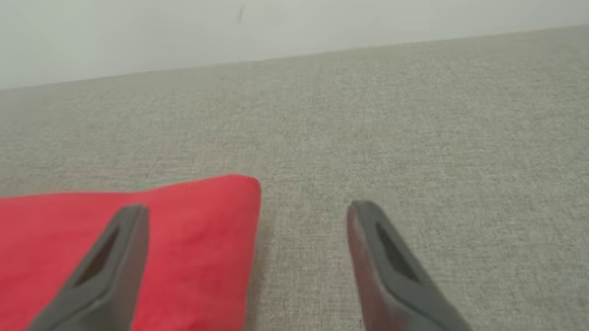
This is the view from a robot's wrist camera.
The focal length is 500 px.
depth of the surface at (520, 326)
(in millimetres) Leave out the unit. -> 164
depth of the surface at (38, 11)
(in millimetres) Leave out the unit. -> 561
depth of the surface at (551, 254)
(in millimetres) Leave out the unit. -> 186
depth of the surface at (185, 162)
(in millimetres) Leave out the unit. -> 267
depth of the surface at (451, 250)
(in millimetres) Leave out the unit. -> 194
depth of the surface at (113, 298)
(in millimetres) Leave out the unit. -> 81
